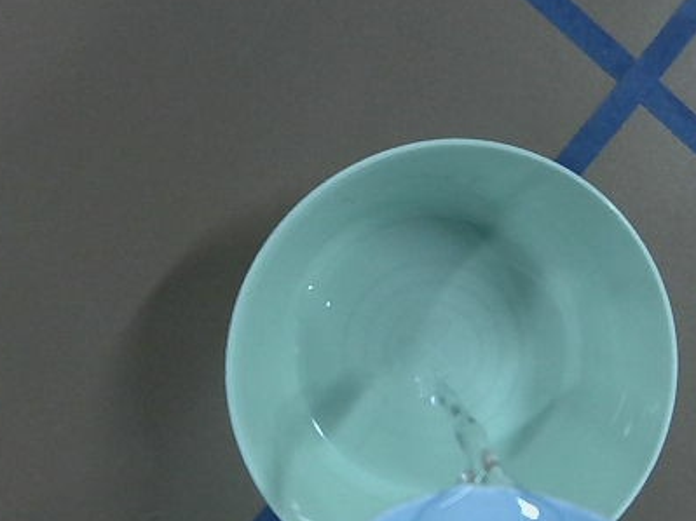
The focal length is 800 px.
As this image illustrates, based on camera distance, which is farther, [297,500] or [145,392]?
[145,392]

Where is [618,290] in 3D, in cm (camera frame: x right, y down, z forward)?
(7.7, 0.8, 22.5)

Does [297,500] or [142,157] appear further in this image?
[142,157]

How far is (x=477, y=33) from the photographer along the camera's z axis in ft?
0.841

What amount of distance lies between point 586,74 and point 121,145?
148 millimetres

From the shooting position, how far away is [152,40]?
252 millimetres

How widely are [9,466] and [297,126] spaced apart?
133 mm

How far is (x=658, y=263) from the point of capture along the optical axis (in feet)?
0.845

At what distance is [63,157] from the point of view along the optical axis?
25.0 centimetres

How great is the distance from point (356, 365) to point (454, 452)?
0.041 meters

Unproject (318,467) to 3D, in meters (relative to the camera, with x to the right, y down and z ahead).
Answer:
(-0.009, 0.062, 0.239)

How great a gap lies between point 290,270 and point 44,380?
0.275 feet

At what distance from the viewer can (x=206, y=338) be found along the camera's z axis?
25.0cm

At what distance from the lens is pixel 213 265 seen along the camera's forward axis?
251 millimetres

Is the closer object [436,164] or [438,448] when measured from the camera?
[436,164]

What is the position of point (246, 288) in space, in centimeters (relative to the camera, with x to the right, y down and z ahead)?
(-2.5, 0.7, 20.5)

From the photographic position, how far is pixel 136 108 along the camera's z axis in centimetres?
25.1

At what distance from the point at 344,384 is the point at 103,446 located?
0.075 m

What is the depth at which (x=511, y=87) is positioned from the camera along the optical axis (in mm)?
256

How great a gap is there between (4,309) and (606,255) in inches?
6.97

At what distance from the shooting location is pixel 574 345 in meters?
0.245
